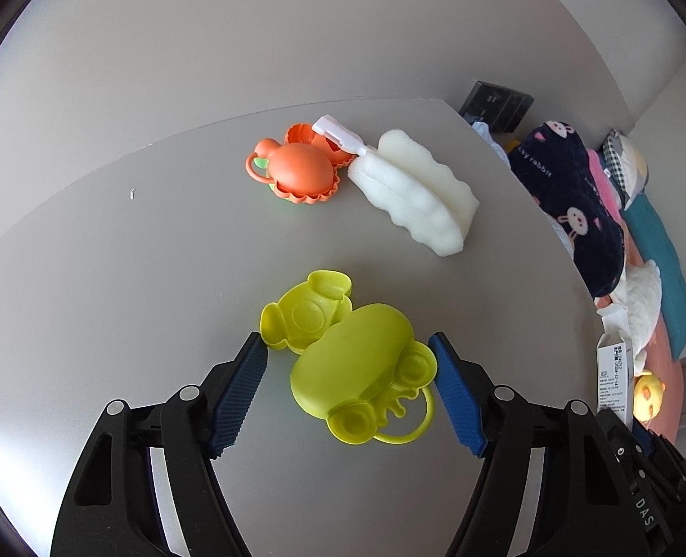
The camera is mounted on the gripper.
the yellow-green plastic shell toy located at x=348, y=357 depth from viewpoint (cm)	9.6
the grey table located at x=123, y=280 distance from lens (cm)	12.0
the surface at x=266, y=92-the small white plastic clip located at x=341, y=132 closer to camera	small white plastic clip located at x=341, y=132
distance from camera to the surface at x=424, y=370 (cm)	10.0
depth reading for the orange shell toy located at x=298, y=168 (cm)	14.0
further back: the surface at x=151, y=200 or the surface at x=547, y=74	surface at x=547, y=74
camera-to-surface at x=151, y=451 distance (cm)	9.2
